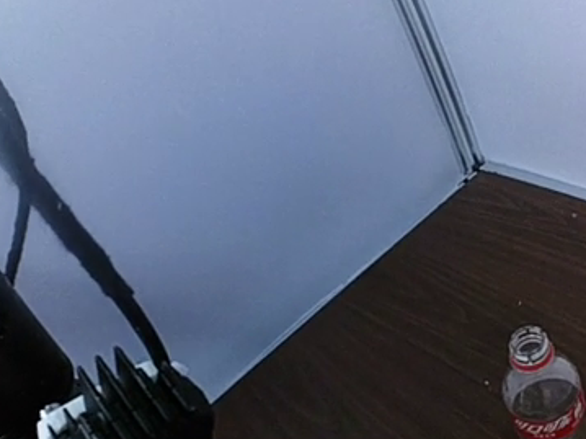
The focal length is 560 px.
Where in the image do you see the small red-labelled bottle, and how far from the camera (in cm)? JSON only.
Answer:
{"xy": [547, 403], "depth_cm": 35.2}

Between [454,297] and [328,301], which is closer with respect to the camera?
[454,297]

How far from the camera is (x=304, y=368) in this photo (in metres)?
0.67

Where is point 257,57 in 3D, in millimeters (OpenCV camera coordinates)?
(-48, -202, 678)

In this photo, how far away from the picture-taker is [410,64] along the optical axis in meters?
0.79

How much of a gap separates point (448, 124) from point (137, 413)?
803 millimetres

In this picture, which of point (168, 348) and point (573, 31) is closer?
point (573, 31)

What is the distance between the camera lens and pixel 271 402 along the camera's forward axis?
64.7cm

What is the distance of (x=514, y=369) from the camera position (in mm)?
363

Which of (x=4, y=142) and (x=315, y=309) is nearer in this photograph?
(x=4, y=142)

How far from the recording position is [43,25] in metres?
0.55

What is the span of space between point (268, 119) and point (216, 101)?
0.246 ft

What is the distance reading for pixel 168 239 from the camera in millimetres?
678

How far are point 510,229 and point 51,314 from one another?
585 mm

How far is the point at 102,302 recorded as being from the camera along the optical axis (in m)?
0.65

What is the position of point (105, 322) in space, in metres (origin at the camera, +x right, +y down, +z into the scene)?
(-0.236, 0.122, 0.659)

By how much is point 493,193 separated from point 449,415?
36.7 cm

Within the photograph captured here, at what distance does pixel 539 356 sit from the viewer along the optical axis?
33.9cm
